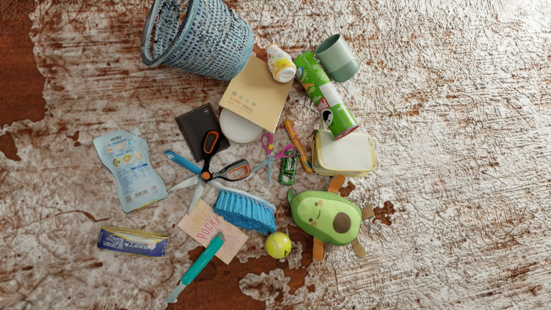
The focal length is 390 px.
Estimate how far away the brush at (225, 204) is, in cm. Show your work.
Edge pixels: (165, 154), (274, 212)
True size parallel to the image plane ~ 29.8 cm
Size in pixels = sqrt((274 - 165)**2 + (212 - 154)**2) = 123 px
Depth = focal length * true size / size in pixels = 390 * 29.8 / 123 = 94.5 cm
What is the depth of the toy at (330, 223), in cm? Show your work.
Edge pixels: (289, 190), (364, 256)
True size parallel to the image plane ~ 25.4 cm
Size in pixels = sqrt((364 - 289)**2 + (256 - 190)**2) = 100 px
Depth = focal length * true size / size in pixels = 390 * 25.4 / 100 = 99.1 cm
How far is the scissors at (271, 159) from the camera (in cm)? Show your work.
Edge pixels: (288, 143), (269, 182)
True size parallel to the image plane ~ 11.0 cm
Size in pixels = sqrt((288 - 269)**2 + (182 - 143)**2) = 43 px
Depth = focal length * true size / size in pixels = 390 * 11.0 / 43 = 99.8 cm
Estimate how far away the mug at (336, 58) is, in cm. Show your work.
Edge pixels: (325, 39), (351, 77)
True size parallel to the image plane ~ 12.4 cm
Size in pixels = sqrt((351 - 325)**2 + (77 - 39)**2) = 46 px
Depth = focal length * true size / size in pixels = 390 * 12.4 / 46 = 105.1 cm
